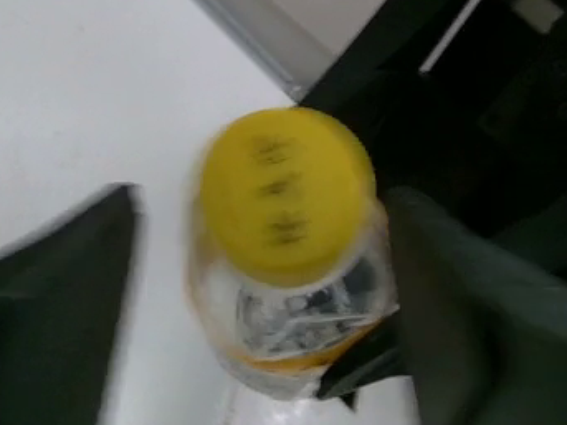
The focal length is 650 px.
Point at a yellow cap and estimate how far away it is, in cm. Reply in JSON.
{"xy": [288, 179], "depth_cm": 11.9}
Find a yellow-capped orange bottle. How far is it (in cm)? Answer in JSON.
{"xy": [288, 267], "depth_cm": 11.7}
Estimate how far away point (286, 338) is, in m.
0.149
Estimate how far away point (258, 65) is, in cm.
81.2
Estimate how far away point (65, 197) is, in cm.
52.0
